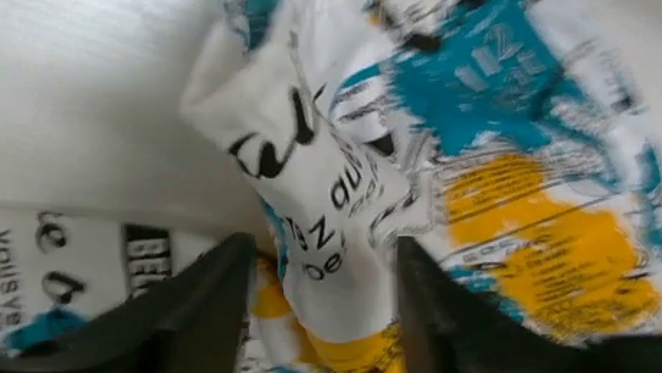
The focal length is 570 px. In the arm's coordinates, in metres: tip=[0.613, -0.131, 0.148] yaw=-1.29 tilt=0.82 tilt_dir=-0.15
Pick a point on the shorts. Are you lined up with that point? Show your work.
Shorts: at (323, 193)
Spot straight below the gripper: (223, 181)
Gap right in the image: about 0.022 m
Gap up in the image: about 0.004 m
Image right, in the arm's axes = (cos(yaw), sin(yaw)) = (cos(-1.29), sin(-1.29)) = (0.277, -0.961)
Image up, in the arm's axes = (-sin(yaw), cos(yaw)) = (0.961, 0.277)
Move = gap right * image right + gap up * image up = 0.022 * (0.277, -0.961) + 0.004 * (0.961, 0.277) = (0.010, -0.020) m
Target = tip + move = (0.613, -0.131) + (0.010, -0.020) = (0.623, -0.151) m
Length of the move = sqrt(0.010^2 + (-0.020)^2) = 0.022 m
Lined up (within 0.02 m)? 0.022 >= 0.02, so no
